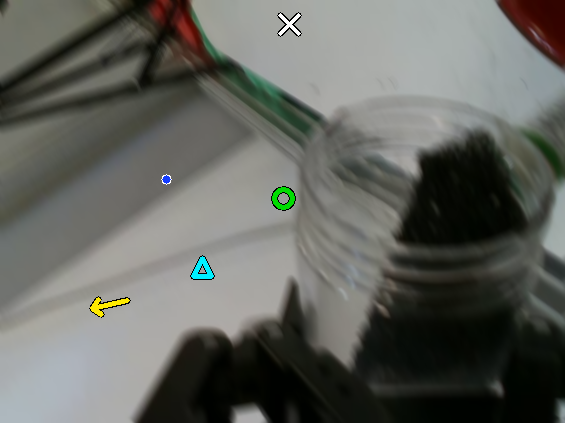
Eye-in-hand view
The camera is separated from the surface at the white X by 53.7 cm.
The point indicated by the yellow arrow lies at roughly 79.9 cm from the camera.
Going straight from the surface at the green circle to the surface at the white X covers 33.6 cm.
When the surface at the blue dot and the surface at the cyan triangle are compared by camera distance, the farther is the surface at the blue dot.
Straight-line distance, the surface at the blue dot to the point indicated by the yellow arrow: 26.2 cm.
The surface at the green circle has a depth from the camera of 82.8 cm.
